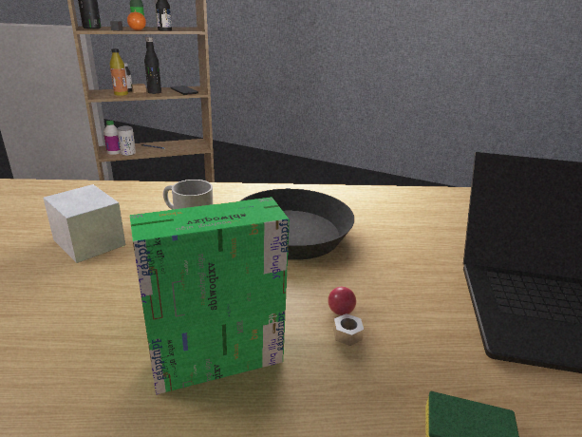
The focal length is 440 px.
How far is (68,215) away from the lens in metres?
0.731

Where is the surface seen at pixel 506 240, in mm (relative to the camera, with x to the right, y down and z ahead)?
(382, 40, 784)

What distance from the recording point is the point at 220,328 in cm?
51.8

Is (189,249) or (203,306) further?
(203,306)

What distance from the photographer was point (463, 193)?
1.094 m

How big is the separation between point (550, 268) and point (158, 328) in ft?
2.172

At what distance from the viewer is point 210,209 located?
0.495m

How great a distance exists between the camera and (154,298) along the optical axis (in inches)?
18.37

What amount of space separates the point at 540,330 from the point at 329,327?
1.002 ft

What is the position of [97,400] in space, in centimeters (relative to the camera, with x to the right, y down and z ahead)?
(-22.8, 21.4, 52.0)

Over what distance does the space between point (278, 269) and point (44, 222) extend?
2.003 feet

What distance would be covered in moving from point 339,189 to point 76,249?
23.61 inches

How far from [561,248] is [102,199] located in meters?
0.812

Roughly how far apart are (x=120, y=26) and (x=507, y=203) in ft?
5.364

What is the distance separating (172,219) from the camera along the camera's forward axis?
470 millimetres

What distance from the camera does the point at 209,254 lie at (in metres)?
0.466

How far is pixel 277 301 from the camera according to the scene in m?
0.531

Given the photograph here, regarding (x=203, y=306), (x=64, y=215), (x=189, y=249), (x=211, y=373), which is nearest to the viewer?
(x=189, y=249)

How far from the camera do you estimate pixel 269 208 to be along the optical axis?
50.3 centimetres

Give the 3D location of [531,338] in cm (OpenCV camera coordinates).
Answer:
(33.9, 17.0, 62.5)

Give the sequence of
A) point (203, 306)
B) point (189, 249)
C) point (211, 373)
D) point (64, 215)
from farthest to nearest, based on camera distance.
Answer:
point (64, 215)
point (211, 373)
point (203, 306)
point (189, 249)

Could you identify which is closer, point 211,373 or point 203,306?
point 203,306
